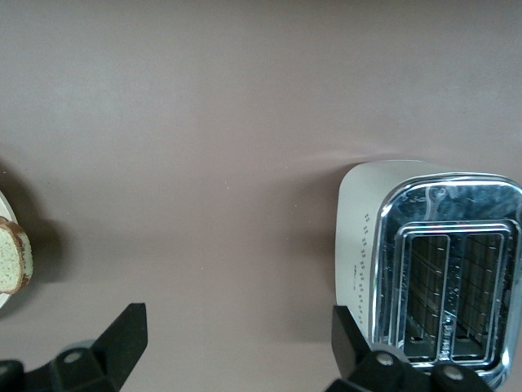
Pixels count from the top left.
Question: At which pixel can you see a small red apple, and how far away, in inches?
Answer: I'd need a view that shows the small red apple, and this one doesn't.

